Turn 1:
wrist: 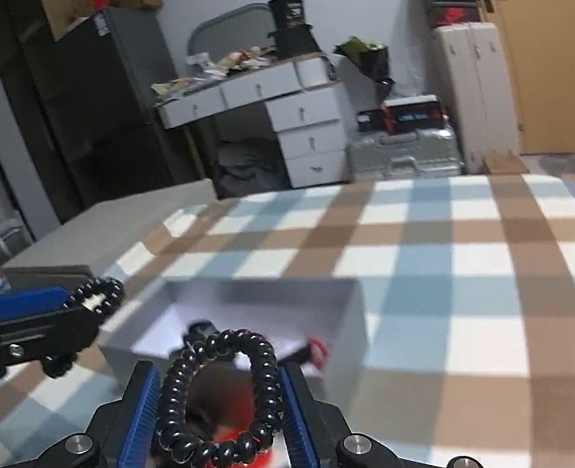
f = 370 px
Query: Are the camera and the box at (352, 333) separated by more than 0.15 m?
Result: yes
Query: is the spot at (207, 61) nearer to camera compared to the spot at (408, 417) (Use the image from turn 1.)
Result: no
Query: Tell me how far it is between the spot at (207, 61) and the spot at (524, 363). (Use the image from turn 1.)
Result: It's about 2.025 m.
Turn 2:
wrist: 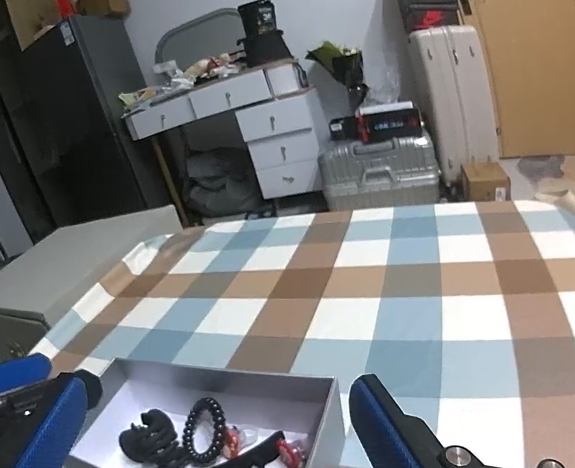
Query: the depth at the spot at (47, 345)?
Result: Roughly 0.408 m from the viewpoint.
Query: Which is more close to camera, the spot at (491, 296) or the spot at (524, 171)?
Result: Closer: the spot at (491, 296)
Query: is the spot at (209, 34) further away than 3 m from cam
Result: no
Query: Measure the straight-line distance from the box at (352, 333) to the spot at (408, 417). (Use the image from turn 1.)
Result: About 0.068 m.
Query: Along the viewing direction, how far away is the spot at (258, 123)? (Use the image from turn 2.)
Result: It's 1.709 m away.
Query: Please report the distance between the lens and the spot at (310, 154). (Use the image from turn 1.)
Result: 1.843 m or so.
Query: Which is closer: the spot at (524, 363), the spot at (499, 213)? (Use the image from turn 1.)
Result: The spot at (524, 363), it seems.
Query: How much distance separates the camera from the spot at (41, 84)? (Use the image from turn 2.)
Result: That's 1.783 m.
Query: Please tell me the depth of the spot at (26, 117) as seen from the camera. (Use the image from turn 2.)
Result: Roughly 1.989 m from the viewpoint.
